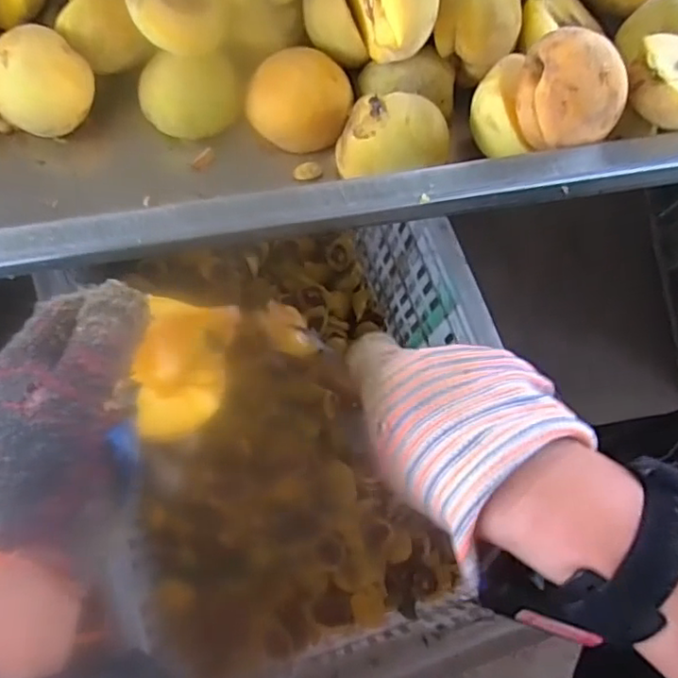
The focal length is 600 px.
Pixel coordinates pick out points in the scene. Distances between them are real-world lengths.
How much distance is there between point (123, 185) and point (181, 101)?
65 mm

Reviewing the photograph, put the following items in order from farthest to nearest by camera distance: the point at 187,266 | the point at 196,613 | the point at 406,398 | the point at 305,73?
the point at 187,266 > the point at 196,613 > the point at 305,73 > the point at 406,398

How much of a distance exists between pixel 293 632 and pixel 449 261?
14.54 inches

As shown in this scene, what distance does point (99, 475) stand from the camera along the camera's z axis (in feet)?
0.730

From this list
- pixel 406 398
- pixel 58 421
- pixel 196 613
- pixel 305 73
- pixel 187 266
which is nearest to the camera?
pixel 58 421

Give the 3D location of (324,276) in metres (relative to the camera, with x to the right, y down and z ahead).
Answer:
(-0.020, -0.079, 0.766)

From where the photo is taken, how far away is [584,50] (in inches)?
13.09

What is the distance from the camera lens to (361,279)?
2.503ft

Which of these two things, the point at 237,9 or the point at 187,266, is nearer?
the point at 237,9

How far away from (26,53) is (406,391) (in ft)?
0.947

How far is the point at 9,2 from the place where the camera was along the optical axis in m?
0.379

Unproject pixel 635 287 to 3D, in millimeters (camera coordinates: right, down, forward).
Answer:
(377, -65, 807)

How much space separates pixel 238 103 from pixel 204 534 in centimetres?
39.3

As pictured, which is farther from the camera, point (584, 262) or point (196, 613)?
point (584, 262)

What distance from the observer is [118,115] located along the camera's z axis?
39.6cm

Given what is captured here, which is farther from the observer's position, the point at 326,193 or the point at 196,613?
the point at 196,613

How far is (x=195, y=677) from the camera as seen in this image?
0.541 meters

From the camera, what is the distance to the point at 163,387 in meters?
0.287

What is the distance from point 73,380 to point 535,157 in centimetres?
27.2

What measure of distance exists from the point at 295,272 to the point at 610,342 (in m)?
0.414

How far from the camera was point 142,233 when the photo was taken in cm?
30.8

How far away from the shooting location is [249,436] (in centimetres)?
57.8

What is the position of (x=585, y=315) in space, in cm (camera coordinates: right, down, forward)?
(32.0, -3.0, 81.4)
